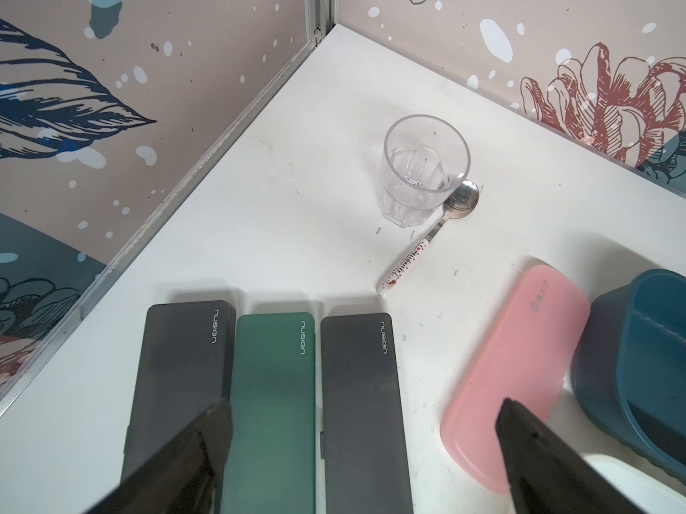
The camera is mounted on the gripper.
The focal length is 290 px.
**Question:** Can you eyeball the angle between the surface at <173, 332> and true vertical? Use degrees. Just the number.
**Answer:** 88

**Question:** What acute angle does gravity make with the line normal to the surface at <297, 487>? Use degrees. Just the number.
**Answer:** 3

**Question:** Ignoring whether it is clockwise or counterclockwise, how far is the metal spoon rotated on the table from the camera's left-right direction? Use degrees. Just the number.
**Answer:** 42

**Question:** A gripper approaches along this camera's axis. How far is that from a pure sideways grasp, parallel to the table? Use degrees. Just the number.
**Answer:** 70

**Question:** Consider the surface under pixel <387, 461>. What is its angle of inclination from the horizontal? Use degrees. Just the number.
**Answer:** 2

